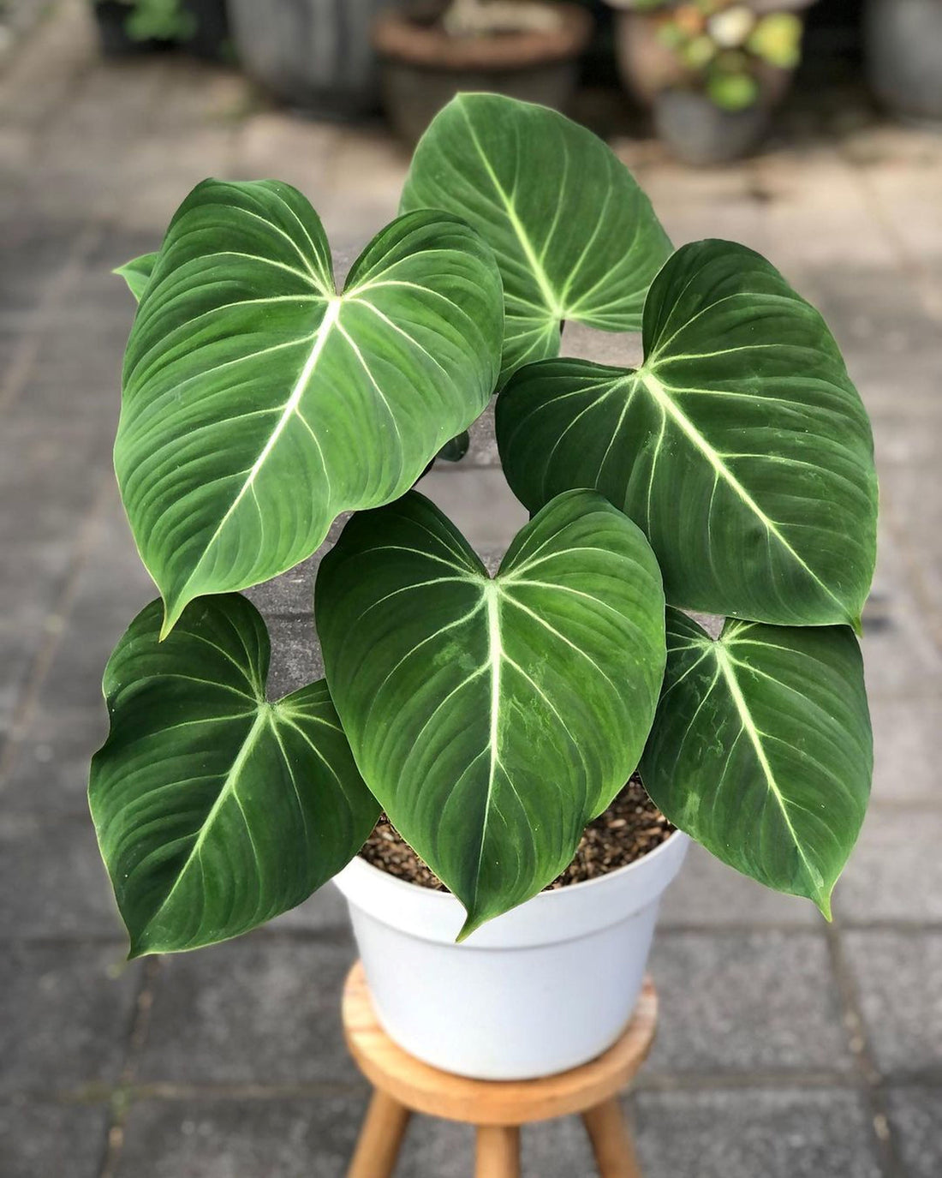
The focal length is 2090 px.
The breadth of the large green leaf @ (292, 382) is about 0.24 metres.
The longest measurement of the pot rim @ (545, 892) is around 0.20 metres.
The vector from the white ceramic planter @ (508, 966) to the pot rim @ (545, 892) has a length of 0.08 metres.
The z-distance from the camera to the large green leaf @ (292, 382) is 1.11 metres.
